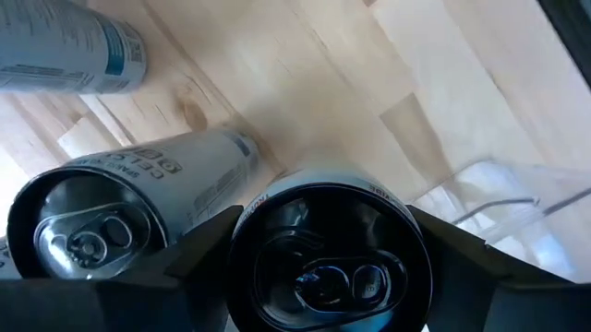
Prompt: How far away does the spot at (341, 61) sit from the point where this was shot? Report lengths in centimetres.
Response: Around 22.5 cm.

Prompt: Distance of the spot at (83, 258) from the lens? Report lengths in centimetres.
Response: About 9.7 cm from the camera.

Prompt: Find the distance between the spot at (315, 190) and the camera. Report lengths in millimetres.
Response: 79 mm from the camera.

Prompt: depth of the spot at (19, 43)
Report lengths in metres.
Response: Depth: 0.130 m.

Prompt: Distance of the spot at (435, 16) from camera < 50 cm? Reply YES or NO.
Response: YES

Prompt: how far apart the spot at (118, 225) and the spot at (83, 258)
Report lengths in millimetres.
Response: Estimated: 17 mm.

